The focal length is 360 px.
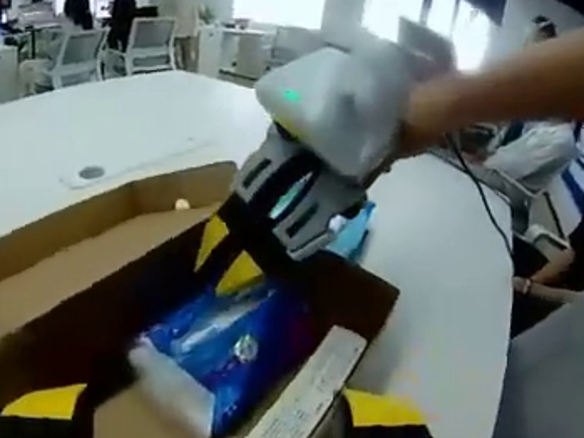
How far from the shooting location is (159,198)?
35.5 centimetres

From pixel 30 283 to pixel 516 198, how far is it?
5.818 feet

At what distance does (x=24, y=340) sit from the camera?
145 mm

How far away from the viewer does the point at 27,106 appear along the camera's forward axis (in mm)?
673

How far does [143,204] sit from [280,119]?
9.71 inches

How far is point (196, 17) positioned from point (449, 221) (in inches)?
133.21

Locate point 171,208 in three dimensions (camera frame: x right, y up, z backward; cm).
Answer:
(-12.3, 1.1, -34.8)

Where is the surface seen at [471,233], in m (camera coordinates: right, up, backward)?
(0.313, -0.022, -0.555)

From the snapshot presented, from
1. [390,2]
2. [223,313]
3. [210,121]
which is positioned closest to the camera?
[223,313]

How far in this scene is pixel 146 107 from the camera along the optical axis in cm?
75.1

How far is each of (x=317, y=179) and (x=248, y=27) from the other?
16.429ft

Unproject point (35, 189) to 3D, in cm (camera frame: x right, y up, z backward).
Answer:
(-34.8, 4.4, -39.2)

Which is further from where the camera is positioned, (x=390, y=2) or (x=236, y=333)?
(x=390, y=2)

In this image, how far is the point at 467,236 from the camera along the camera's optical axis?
1.775 ft

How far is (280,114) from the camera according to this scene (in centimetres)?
18.3

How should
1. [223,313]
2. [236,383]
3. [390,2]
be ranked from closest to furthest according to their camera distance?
[236,383], [223,313], [390,2]

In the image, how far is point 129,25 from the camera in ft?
7.762

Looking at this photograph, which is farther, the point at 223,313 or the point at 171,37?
the point at 171,37

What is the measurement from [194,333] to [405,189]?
0.518 metres

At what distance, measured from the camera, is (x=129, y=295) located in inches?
8.40

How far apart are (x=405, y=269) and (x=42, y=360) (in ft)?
1.288

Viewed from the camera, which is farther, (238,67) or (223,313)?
(238,67)

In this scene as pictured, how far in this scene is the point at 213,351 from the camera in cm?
20.8
